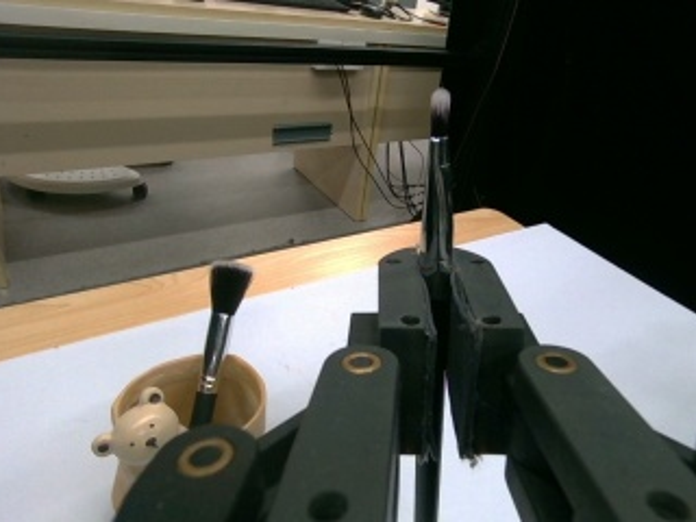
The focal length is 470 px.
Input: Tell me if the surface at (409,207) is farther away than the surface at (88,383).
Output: Yes
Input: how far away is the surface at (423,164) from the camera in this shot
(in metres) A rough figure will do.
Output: 2.1
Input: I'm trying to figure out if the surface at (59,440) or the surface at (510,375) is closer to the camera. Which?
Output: surface at (510,375)
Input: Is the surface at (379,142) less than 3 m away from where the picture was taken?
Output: Yes
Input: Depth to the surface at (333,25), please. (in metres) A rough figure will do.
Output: 1.3
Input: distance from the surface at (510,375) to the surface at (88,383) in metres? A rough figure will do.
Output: 0.4
